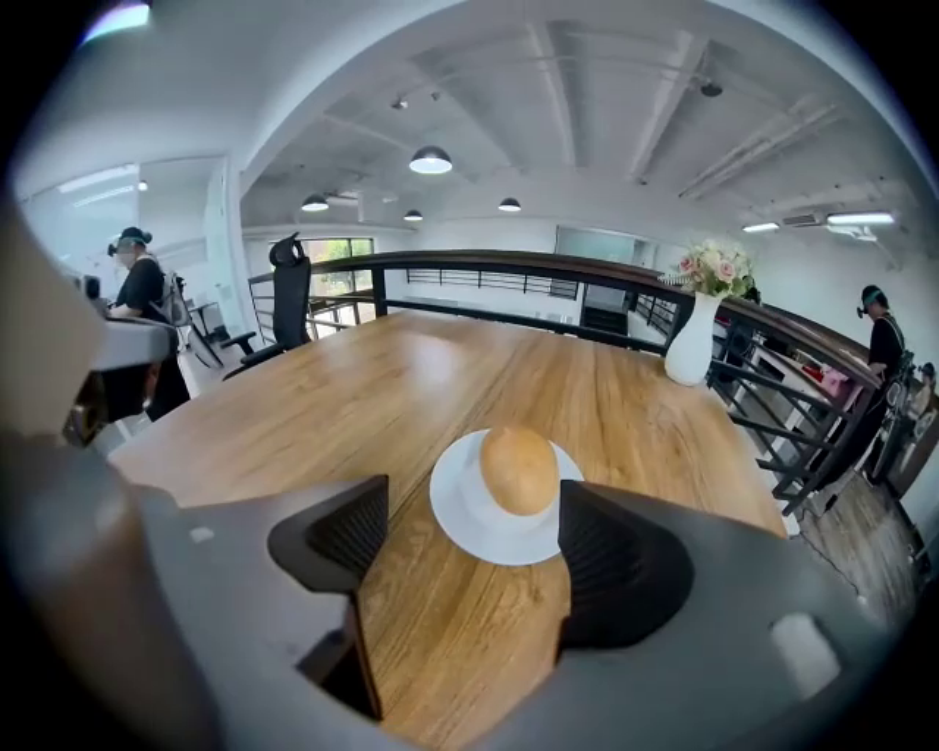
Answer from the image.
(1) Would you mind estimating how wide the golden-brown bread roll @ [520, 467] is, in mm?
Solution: approx. 64 millimeters
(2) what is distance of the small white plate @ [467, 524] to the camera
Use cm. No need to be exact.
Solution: approx. 17 centimeters
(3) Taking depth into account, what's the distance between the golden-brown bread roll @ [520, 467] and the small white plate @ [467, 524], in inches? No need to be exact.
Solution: approx. 3 inches
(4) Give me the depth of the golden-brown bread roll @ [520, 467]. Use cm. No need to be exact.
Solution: approx. 17 centimeters
